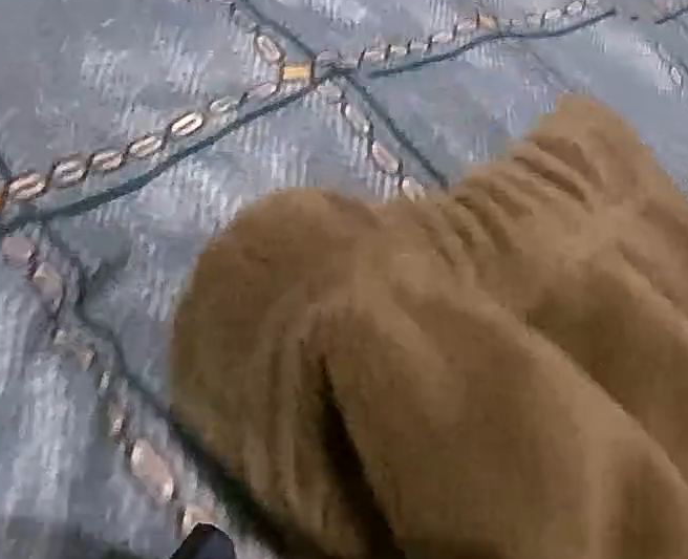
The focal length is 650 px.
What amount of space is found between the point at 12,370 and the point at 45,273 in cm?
2.9

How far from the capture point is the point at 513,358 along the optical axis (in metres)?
0.093

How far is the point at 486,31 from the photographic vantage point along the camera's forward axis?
0.956ft

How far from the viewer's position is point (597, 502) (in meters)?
0.088

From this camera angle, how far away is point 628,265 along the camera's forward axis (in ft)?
0.449

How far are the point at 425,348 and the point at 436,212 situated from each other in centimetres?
4.9

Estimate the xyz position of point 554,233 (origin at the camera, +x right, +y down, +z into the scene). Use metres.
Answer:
(0.046, -0.011, 0.137)

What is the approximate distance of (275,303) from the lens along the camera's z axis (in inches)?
3.87

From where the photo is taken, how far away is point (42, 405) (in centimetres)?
11.2

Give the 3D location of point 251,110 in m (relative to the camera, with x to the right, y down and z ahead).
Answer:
(-0.032, -0.055, 0.206)

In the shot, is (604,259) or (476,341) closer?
(476,341)

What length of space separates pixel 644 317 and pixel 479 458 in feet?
0.198

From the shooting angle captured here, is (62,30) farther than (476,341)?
Yes

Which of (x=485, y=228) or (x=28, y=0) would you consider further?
(x=28, y=0)

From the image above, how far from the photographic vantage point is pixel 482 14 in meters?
0.301

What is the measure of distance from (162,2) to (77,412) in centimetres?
16.7

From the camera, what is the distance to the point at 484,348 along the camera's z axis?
0.093m

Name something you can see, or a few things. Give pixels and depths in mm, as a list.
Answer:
- pants (541,422): 88 mm
